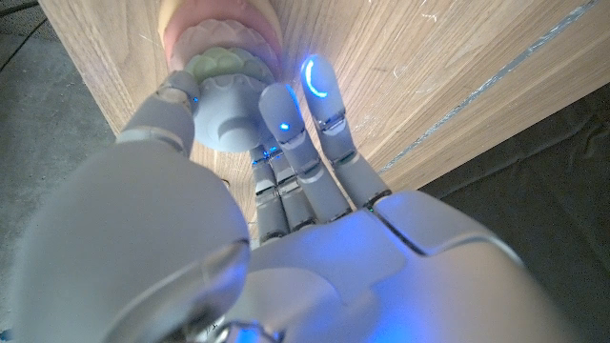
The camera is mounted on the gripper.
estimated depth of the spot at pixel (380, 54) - 221 mm
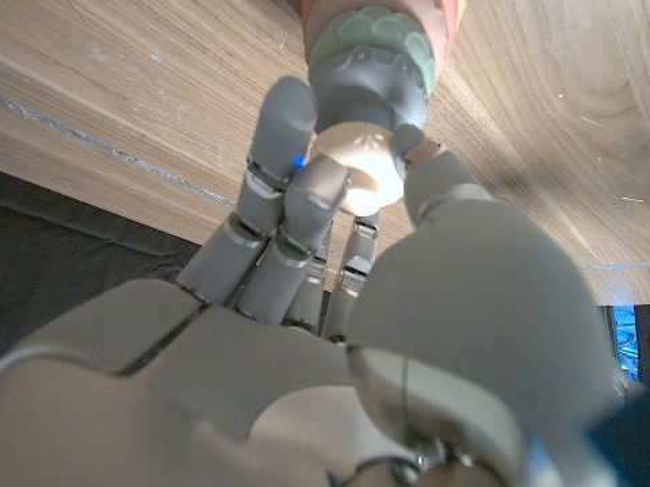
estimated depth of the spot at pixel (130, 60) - 258 mm
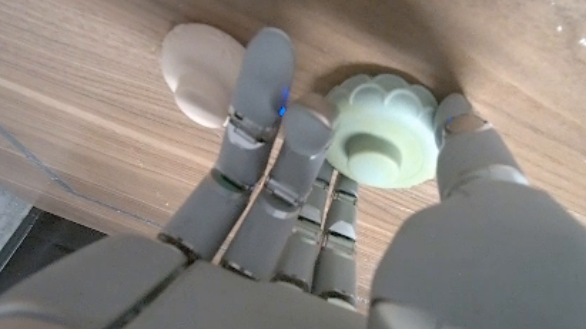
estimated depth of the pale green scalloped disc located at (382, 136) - 128 mm
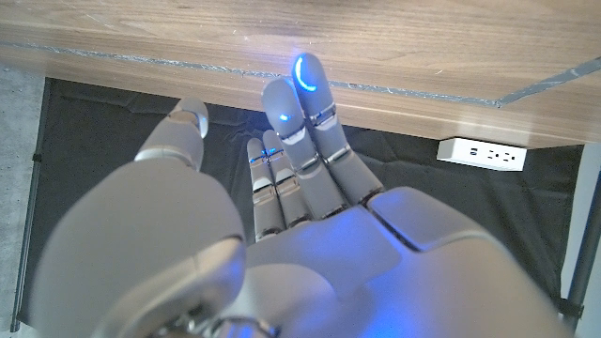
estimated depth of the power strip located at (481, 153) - 446 mm
